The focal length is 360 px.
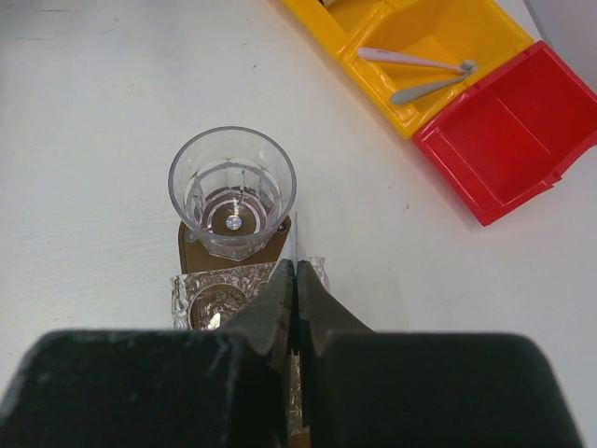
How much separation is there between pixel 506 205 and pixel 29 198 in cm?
45.0

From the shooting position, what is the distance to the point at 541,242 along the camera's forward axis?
40.9cm

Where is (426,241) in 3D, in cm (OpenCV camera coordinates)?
(13.4, 1.6, 38.3)

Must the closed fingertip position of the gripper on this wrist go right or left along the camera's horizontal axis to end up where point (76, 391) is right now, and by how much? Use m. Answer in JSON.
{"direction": "left", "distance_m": 0.018}

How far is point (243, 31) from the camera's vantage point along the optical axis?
0.435 meters

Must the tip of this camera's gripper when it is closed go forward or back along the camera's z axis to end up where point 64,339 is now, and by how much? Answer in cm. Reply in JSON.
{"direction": "back", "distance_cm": 11.5}

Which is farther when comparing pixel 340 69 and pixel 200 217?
pixel 340 69

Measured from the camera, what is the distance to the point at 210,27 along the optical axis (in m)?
0.428

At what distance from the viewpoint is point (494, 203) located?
0.359 m

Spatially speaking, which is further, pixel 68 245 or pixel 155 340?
pixel 68 245

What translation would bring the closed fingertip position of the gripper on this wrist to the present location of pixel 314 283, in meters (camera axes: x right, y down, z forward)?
(0.006, 0.000, -0.034)

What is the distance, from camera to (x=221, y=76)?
407 mm

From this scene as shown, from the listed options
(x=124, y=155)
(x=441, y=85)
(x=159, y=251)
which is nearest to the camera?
(x=159, y=251)

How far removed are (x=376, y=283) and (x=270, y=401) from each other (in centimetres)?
31.1

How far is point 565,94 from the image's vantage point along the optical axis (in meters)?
0.399

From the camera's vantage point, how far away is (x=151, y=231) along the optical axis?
0.334m

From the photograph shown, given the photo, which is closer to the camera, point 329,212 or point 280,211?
point 280,211

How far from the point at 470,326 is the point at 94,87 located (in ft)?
1.499

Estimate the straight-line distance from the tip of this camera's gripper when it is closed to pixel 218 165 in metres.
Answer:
0.160

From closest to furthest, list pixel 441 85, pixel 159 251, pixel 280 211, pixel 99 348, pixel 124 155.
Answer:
pixel 99 348, pixel 280 211, pixel 159 251, pixel 124 155, pixel 441 85

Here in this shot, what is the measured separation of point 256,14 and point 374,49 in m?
0.163

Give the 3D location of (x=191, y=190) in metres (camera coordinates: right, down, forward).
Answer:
(-0.081, -0.027, 0.270)

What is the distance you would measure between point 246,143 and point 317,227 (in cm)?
13.0

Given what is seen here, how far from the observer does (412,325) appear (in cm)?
34.9

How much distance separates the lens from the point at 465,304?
14.40 inches

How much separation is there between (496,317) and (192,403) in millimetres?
404

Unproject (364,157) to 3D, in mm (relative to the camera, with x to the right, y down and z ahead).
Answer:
(72, -77, 405)
